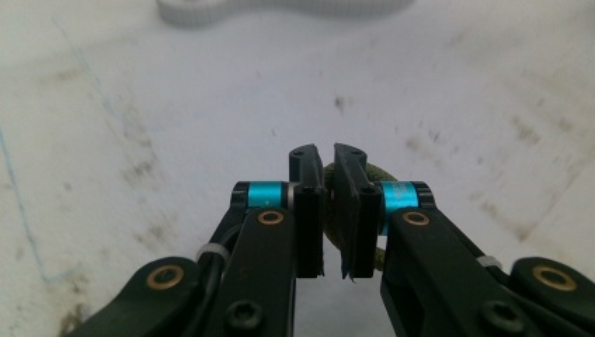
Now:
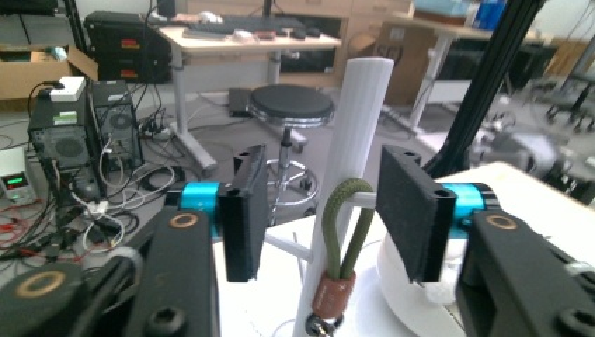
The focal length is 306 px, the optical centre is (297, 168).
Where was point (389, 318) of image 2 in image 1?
out of view
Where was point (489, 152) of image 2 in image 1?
out of view
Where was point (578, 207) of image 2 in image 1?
out of view
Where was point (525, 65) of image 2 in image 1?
out of view
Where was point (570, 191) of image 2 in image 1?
out of view
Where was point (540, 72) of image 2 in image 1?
out of view
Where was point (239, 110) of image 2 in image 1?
out of view
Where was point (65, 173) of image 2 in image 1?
out of view
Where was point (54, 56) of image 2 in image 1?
out of view
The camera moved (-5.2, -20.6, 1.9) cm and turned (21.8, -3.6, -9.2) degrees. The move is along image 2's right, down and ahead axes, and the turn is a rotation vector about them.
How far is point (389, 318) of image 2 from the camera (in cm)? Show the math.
Same point in image 1: out of view, so can't triangulate
Depth by eye: about 29.8 cm
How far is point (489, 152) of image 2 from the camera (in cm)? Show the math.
Same point in image 1: out of view, so can't triangulate
Depth by eye: about 188.4 cm
